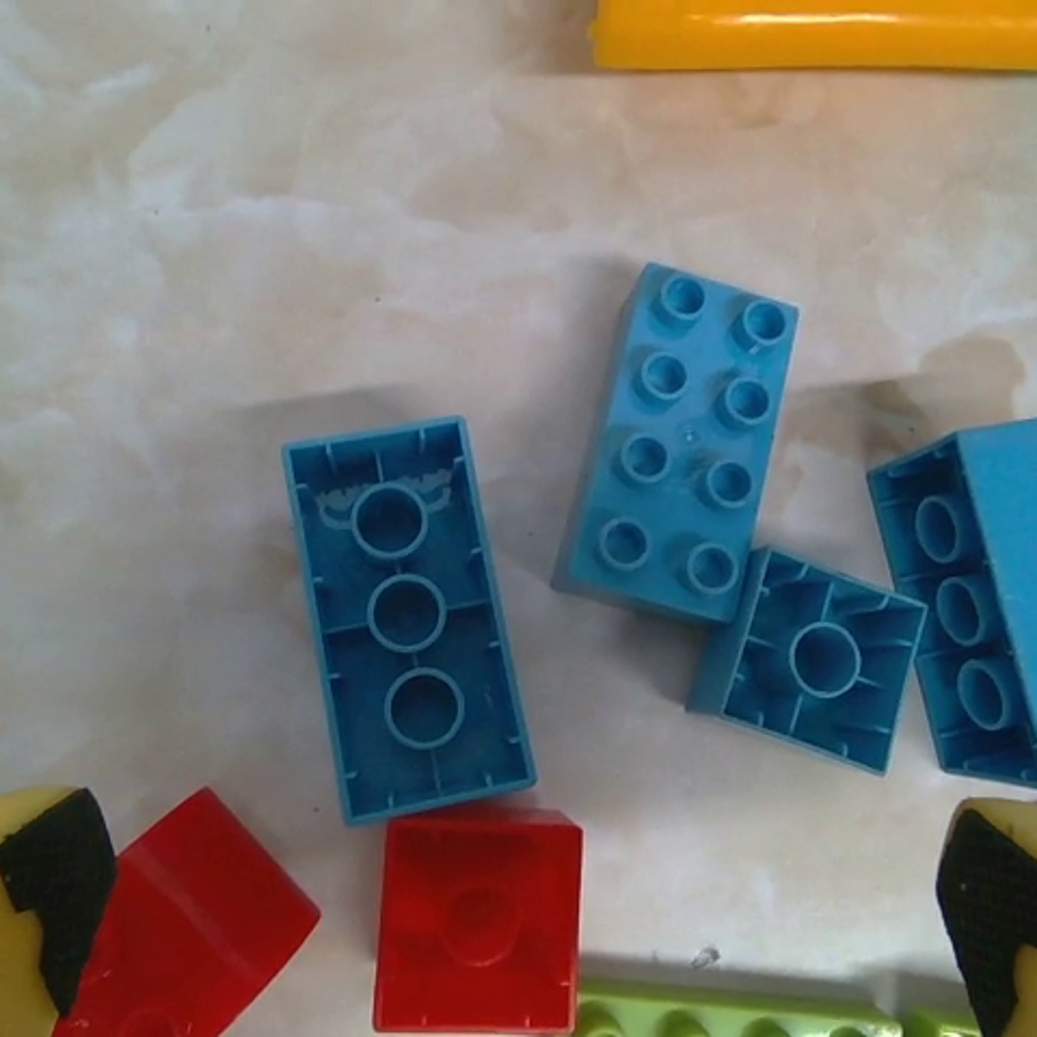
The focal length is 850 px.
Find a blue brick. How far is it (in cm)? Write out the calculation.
Pixel: (426, 722)
Endpoints: (317, 635), (497, 599)
Span in pixels = √((497 - 317)² + (635 - 599)²) = 184 px
Physical span ≈ 3.1 cm
Depth = focal length × physical span / span in pixels = 850 × 3.1 / 184 = 14.3 cm
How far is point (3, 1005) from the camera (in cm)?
7.7
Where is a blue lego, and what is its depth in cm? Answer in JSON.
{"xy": [988, 541], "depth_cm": 14.7}
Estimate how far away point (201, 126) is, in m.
0.177
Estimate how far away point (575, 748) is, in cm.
16.4
